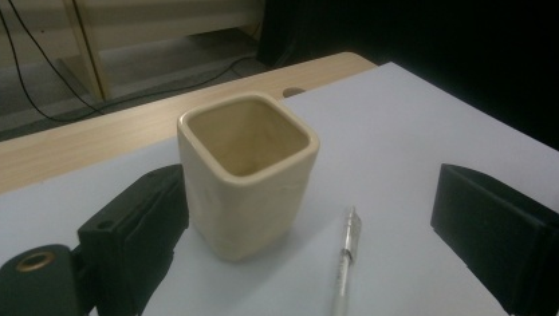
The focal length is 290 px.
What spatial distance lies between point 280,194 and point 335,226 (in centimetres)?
10.7

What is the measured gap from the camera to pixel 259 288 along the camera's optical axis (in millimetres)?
230

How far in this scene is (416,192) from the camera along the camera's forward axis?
337 mm

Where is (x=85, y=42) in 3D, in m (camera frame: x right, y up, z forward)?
(-0.790, 0.472, 1.179)

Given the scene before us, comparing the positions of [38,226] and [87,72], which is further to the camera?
[87,72]

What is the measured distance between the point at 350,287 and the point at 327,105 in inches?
10.66

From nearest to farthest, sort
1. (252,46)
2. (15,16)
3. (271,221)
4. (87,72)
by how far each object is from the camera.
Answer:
1. (271,221)
2. (15,16)
3. (87,72)
4. (252,46)

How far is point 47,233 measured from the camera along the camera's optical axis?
0.764ft

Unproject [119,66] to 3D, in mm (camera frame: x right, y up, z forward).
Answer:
(-855, 492, 1555)

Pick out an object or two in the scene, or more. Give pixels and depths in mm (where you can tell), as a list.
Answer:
- pen (346, 256): 255 mm
- cup (244, 174)

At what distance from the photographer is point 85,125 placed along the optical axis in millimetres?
357

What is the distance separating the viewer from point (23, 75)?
4.421ft

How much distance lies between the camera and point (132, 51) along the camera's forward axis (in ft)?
5.475

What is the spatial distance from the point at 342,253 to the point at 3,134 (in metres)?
1.392

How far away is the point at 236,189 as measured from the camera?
0.169 m

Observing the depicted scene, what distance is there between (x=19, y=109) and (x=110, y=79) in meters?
0.397

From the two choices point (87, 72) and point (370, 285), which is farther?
point (87, 72)

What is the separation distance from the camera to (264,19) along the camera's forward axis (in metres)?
1.523
